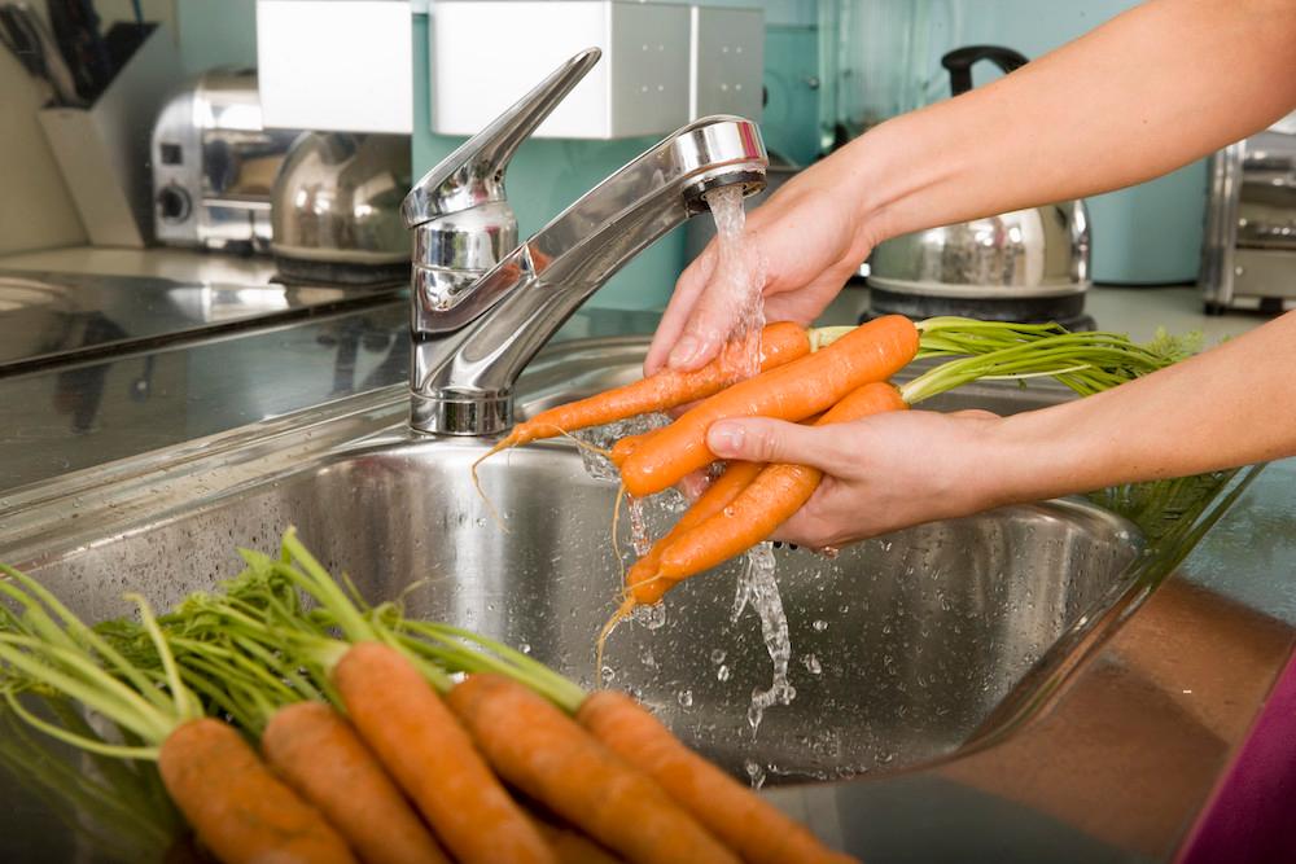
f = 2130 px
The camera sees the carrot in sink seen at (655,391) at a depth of 1036 mm.
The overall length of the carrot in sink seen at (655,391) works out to 168 mm.
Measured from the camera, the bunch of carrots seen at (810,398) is 1016 mm away.
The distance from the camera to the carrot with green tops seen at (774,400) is 1010 mm.
